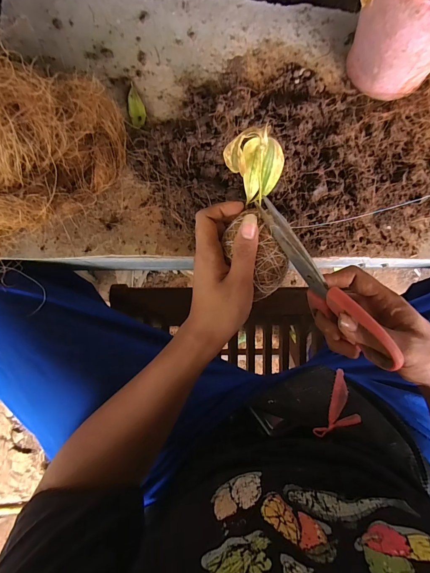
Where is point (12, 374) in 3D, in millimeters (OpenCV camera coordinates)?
(-241, 105, 372)

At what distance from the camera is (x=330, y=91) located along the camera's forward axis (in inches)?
17.79

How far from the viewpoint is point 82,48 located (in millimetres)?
435

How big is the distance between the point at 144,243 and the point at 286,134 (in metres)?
0.235

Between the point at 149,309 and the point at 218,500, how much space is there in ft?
1.188

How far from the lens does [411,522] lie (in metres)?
0.239

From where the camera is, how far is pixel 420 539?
0.730 feet

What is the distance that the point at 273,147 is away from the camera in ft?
0.865

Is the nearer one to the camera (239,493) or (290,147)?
(239,493)

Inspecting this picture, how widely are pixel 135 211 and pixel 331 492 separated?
0.376 m

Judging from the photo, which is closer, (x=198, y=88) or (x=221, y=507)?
(x=221, y=507)

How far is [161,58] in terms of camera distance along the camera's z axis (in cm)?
44.0

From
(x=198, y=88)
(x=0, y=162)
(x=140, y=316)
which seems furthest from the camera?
(x=140, y=316)

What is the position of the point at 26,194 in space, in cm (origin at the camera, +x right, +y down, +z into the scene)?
(-18.6, -9.1, 30.9)

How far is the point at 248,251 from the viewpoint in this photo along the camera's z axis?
0.921 ft

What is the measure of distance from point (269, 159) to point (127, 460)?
0.314 metres

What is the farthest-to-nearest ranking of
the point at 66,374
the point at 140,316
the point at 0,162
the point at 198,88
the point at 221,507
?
the point at 140,316
the point at 198,88
the point at 66,374
the point at 0,162
the point at 221,507

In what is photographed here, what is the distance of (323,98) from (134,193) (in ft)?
0.972

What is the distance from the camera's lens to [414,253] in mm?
433

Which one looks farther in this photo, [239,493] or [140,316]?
[140,316]

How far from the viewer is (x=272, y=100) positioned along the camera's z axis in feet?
1.381

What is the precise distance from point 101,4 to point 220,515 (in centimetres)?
64.1

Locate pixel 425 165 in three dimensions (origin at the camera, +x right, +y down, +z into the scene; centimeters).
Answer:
(28.9, -16.7, 42.3)
